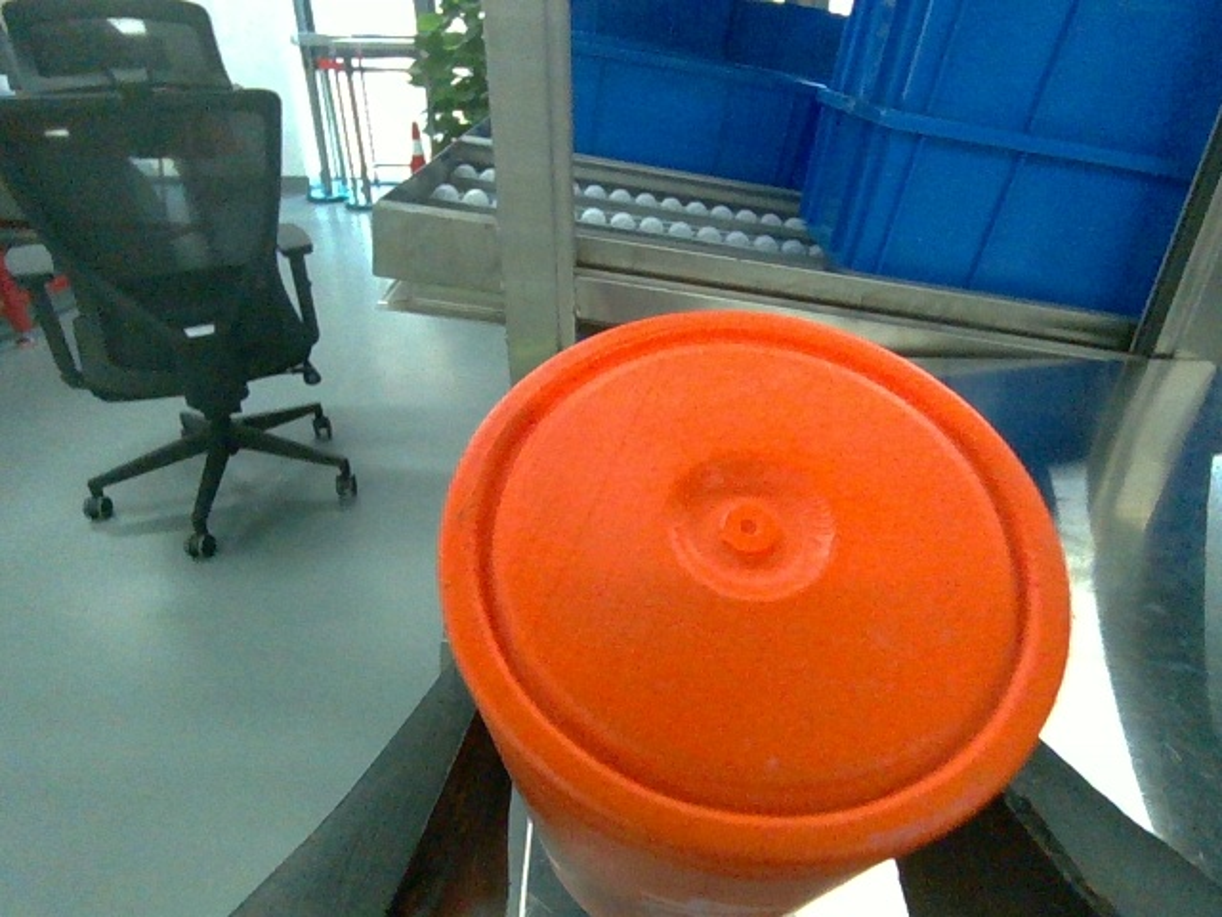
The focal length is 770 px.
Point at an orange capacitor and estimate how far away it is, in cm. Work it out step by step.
Location: (755, 602)
Edges: (485, 721), (1021, 467)
Apparent size = √((1021 − 485)² + (721 − 467)²) = 593 px
Actual size ≈ 4.9 cm
Depth = focal length × actual size ÷ apparent size = 770 × 4.9 ÷ 593 = 6.4 cm
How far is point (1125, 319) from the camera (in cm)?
77.7
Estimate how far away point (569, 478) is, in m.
0.063
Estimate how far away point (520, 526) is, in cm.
6.2
